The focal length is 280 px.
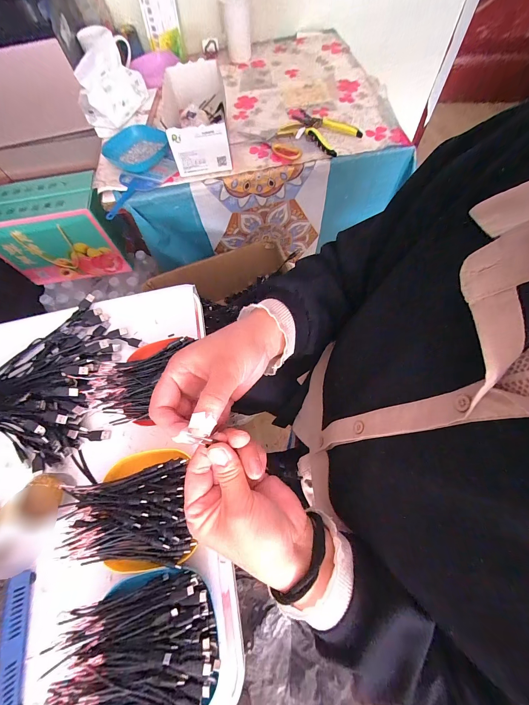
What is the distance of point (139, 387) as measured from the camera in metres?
0.409

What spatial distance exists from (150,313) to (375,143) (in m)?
0.628

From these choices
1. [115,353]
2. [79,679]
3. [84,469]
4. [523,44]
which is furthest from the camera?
[523,44]

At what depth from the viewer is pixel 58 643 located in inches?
12.07

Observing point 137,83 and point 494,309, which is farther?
point 137,83

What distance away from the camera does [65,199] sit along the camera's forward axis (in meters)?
0.732

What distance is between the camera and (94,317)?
20.18 inches

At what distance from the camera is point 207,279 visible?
0.882 m

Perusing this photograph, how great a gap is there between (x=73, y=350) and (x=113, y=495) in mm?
249

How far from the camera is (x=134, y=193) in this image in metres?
0.616

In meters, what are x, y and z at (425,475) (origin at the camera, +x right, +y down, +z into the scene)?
(0.136, 0.104, 0.236)

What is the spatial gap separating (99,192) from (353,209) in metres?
0.625

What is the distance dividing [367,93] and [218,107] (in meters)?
0.388

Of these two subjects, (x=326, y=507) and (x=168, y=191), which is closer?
(x=326, y=507)

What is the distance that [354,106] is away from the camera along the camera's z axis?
69.7 cm

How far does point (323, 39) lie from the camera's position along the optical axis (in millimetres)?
807

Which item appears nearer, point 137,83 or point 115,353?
point 115,353

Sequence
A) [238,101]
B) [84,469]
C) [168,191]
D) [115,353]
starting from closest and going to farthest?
[84,469], [115,353], [168,191], [238,101]

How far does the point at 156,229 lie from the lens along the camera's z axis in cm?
70.1

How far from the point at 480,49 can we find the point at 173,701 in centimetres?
221.9

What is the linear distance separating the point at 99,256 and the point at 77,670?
0.886 meters

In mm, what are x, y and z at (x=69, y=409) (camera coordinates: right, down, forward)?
(-298, 87, 426)

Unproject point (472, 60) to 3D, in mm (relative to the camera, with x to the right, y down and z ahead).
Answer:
(951, -1334, 1271)
